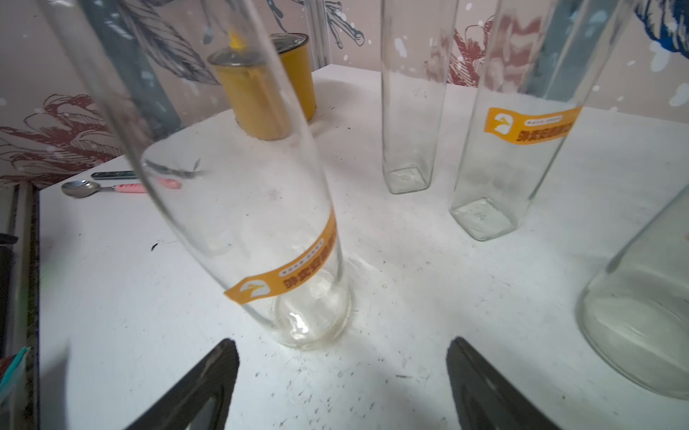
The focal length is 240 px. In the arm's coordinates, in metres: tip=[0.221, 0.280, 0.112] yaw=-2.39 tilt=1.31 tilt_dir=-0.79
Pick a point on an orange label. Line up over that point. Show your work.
Orange label: at (520, 129)
Where the gripper would land: (362, 413)
Gap right in the picture ≈ 0.123 m
Gap up in the picture ≈ 0.121 m
Picture right, in the arm's axes = (cos(yaw), sin(yaw)) = (cos(-2.39), sin(-2.39)) = (-0.731, -0.683)
Picture up, in the arm's axes = (-sin(yaw), cos(yaw)) = (0.683, -0.731)
Move = gap right * picture right + gap up * picture up = 0.123 * (-0.731, -0.683) + 0.121 * (0.683, -0.731) = (-0.007, -0.172) m
Target = tip + move = (0.221, 0.280) + (-0.007, -0.172) = (0.214, 0.108) m
Length of the move = sqrt((-0.007)^2 + (-0.172)^2) = 0.172 m
Lined up before the move (within 0.02 m)? 0.172 >= 0.02, so no
